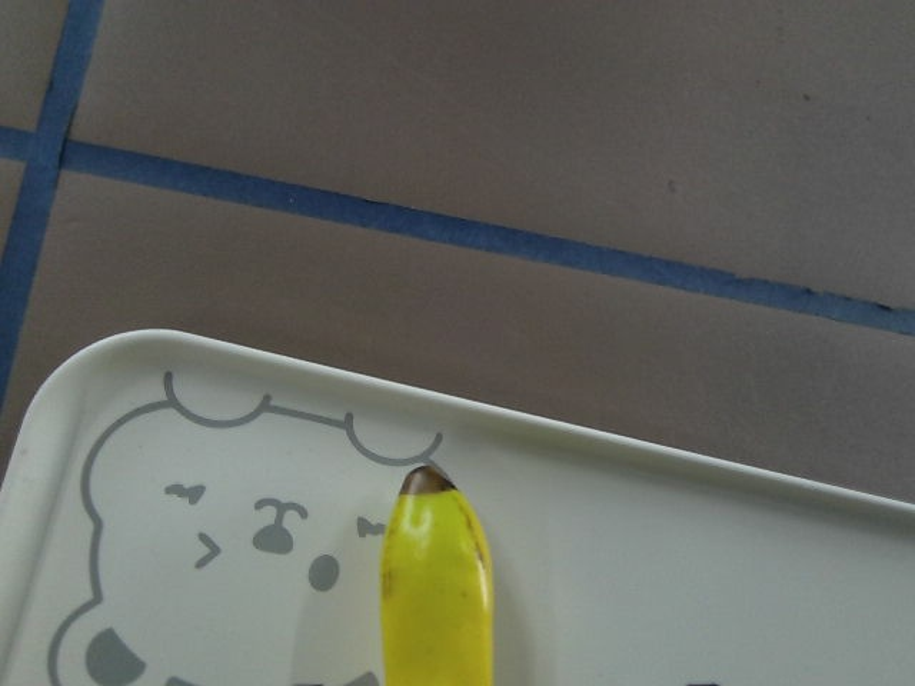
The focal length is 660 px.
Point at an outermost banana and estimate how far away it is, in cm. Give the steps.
Position in the image: (436, 565)
Opposite edges: (381, 575), (491, 575)
Size in the image = 491 - 381 = 110 px
Real size ≈ 3.0 cm
Distance from the camera = focal length · real size / size in the image = 660 · 3.0 / 110 = 18.0 cm
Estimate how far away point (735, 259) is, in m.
0.244
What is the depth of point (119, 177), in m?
0.207
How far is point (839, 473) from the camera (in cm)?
24.0
